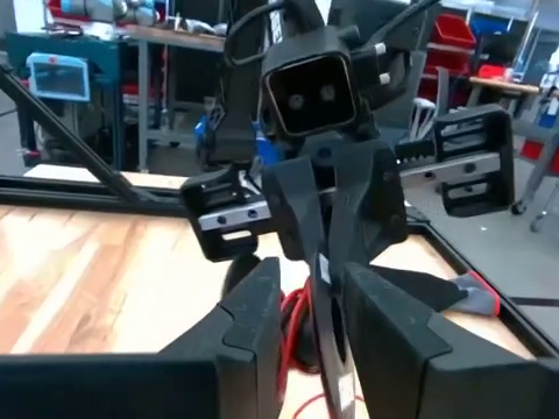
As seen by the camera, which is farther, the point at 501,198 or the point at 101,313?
the point at 101,313

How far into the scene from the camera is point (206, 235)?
9.49 inches

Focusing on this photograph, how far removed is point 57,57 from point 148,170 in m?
0.806

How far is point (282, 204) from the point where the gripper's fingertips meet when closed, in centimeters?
9.5

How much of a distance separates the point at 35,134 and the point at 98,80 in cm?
50.8

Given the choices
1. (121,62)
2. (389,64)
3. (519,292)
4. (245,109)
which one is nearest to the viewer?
(389,64)

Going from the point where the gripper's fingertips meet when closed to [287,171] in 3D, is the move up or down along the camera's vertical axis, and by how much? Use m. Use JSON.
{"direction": "up", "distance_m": 0.039}

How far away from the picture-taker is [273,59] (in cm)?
21.0

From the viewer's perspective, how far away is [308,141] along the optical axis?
0.218 meters

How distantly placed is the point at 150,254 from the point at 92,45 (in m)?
1.986

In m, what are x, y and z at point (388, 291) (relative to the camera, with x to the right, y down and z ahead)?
(0.024, 0.018, 0.084)

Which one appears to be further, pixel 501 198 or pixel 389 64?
pixel 389 64

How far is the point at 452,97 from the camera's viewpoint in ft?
11.709

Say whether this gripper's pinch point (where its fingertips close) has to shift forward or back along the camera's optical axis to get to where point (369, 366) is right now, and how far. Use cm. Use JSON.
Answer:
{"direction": "back", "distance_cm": 2.7}

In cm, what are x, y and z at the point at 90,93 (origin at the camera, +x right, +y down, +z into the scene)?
(-106.5, -65.1, 210.5)

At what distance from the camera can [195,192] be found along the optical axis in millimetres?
236

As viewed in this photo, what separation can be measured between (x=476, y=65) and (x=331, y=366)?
4.404 m

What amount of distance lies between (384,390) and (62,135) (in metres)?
0.584

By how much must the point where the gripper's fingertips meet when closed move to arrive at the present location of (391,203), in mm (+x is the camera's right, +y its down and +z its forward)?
(48, -22, 88)

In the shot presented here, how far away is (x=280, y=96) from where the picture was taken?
8.33 inches

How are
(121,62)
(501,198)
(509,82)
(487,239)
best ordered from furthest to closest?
(509,82)
(487,239)
(121,62)
(501,198)

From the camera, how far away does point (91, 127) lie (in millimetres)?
2391

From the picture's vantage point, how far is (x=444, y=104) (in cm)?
318.6

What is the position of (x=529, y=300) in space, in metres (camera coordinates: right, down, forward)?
(1.285, 0.471, 1.928)

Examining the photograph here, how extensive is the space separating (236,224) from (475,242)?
261.6 centimetres

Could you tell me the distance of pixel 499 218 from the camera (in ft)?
9.640

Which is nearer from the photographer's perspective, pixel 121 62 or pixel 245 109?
pixel 245 109
